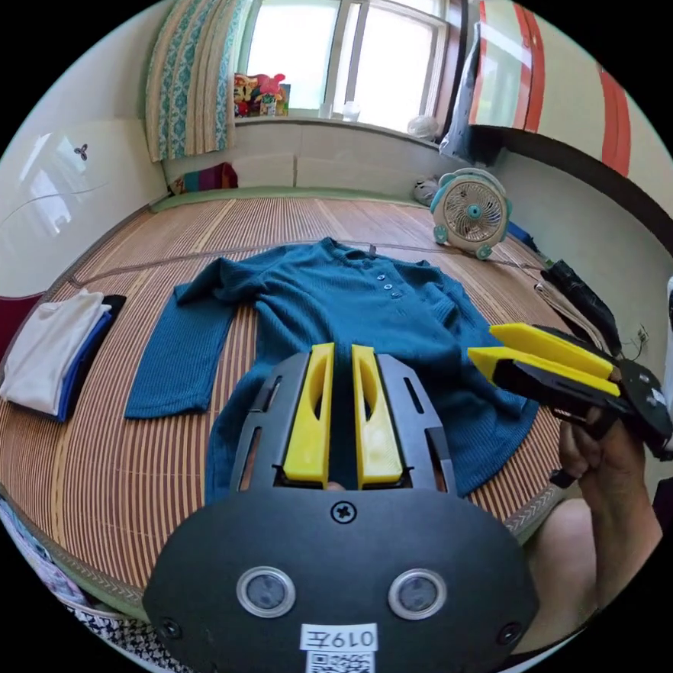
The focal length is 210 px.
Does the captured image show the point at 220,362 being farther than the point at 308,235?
No

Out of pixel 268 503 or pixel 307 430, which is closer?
pixel 268 503

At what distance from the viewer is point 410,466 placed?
0.06m

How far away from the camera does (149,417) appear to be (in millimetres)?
181

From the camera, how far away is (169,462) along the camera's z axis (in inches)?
6.15

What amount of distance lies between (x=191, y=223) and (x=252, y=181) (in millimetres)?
711

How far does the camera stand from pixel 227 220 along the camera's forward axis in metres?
0.64

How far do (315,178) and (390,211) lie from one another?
612 mm

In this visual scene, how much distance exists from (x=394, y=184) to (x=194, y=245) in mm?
1322

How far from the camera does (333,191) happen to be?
1086 mm

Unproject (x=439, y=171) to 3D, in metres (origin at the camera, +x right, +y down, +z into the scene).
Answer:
(0.745, -1.207, 1.192)

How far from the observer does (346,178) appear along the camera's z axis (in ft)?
3.83

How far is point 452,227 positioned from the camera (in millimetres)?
620

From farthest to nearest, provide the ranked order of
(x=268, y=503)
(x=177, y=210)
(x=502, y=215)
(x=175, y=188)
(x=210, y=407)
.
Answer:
1. (x=175, y=188)
2. (x=177, y=210)
3. (x=502, y=215)
4. (x=210, y=407)
5. (x=268, y=503)

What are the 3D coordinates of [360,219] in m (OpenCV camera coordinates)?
(0.089, -0.434, 0.729)

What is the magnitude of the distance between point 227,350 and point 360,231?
21.55 inches

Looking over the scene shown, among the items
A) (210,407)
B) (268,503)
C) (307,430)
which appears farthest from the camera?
(210,407)

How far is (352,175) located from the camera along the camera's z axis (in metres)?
1.16

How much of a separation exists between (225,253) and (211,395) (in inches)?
15.02

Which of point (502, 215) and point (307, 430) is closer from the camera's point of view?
point (307, 430)

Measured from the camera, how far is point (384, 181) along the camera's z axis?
120.7cm

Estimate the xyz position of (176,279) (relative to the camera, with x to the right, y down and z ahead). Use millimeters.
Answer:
(-342, -126, 378)

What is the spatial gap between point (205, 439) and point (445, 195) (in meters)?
0.86
